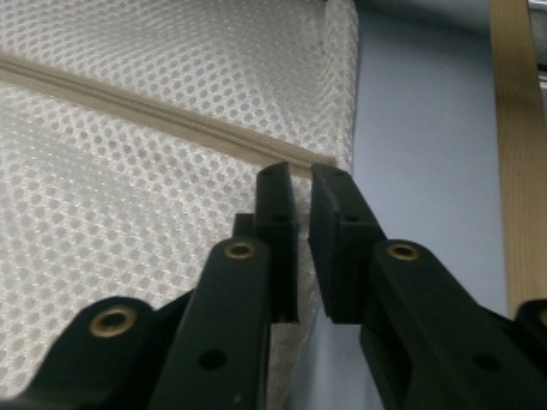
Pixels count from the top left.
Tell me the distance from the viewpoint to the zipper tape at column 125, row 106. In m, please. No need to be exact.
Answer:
~0.12 meters
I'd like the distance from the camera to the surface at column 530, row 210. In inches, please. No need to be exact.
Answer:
~6 inches
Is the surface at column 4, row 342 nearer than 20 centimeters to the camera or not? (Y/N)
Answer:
Y
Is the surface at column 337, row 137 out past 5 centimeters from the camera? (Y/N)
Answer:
Y
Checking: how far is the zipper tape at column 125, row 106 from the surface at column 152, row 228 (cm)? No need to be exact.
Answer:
~4 centimeters
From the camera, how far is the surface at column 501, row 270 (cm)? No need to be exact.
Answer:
~11 centimeters
